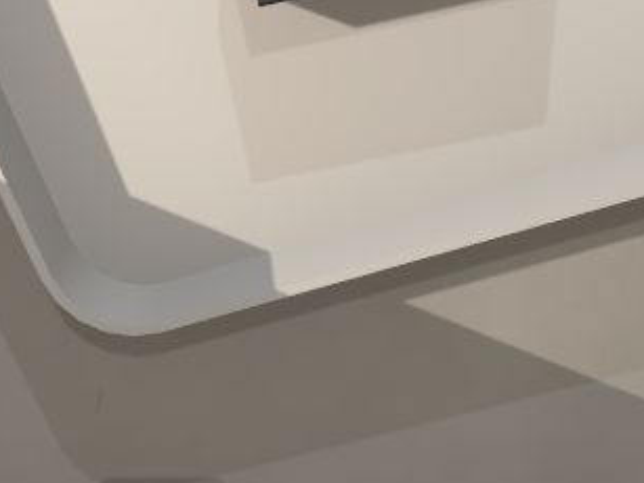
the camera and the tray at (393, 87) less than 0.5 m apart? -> Yes
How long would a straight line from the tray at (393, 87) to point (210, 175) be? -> 0.053 m
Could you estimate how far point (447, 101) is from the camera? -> 0.236 m
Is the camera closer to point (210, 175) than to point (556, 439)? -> Yes
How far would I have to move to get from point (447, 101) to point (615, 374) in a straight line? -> 0.100 m
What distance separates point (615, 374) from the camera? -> 0.276 m
